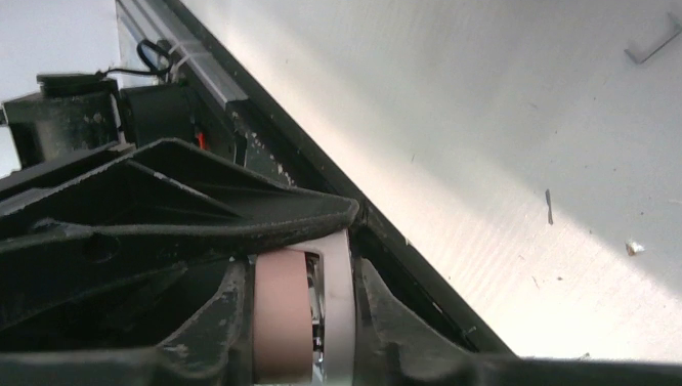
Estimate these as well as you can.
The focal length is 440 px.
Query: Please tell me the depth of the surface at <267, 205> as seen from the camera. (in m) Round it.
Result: That's 0.15 metres.
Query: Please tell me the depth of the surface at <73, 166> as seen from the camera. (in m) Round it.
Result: That's 0.14 metres.
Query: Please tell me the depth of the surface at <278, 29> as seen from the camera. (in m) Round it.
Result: That's 0.28 metres.
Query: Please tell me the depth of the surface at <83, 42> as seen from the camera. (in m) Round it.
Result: That's 0.61 metres.
